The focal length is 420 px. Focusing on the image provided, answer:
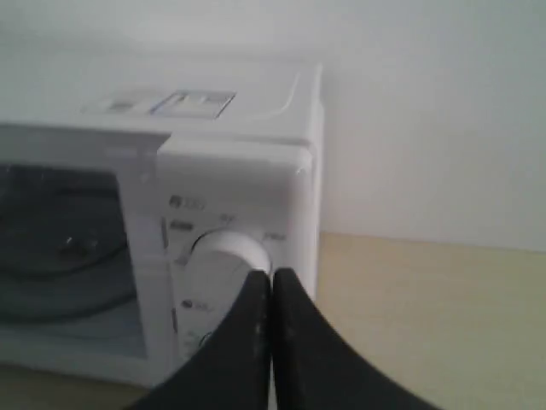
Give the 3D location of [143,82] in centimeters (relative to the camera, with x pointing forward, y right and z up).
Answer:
(36.7, -11.1, 9.1)

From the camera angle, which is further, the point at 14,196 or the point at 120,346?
the point at 14,196

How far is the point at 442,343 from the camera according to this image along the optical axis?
1.417 feet

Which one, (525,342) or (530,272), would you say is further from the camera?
(530,272)

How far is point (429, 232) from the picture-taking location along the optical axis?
1.933 feet

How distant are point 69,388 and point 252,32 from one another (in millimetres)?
405

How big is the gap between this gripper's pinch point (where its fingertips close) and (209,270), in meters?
0.10

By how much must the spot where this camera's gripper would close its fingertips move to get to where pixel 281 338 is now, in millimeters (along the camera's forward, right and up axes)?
(-31, 3, 0)

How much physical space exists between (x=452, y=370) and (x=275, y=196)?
304mm

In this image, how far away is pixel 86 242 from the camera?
48.0 cm

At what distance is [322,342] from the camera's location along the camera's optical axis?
80 mm

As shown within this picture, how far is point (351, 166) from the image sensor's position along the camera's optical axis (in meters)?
0.56

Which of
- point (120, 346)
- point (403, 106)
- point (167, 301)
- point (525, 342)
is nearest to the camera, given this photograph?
point (167, 301)

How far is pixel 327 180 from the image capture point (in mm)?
575

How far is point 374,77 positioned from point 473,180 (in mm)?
188

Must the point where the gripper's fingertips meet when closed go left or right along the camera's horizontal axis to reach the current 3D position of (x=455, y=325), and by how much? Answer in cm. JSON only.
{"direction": "right", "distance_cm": 19.8}

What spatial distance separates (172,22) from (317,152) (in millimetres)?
329

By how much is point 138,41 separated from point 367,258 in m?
0.40

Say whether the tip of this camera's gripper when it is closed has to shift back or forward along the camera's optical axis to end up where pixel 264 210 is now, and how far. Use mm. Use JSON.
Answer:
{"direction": "forward", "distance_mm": 97}

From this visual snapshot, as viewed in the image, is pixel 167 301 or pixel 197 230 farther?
pixel 167 301

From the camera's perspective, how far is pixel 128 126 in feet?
0.83

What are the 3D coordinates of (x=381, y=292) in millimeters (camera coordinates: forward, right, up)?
(505, 132, -126)

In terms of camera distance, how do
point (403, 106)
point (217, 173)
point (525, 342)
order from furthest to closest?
point (403, 106) > point (525, 342) > point (217, 173)

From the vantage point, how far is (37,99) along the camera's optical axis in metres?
0.31

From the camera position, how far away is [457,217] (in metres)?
0.57

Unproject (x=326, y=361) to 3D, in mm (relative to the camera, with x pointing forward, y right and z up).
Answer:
(73, 9, -30)

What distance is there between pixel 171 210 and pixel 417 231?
0.45 m
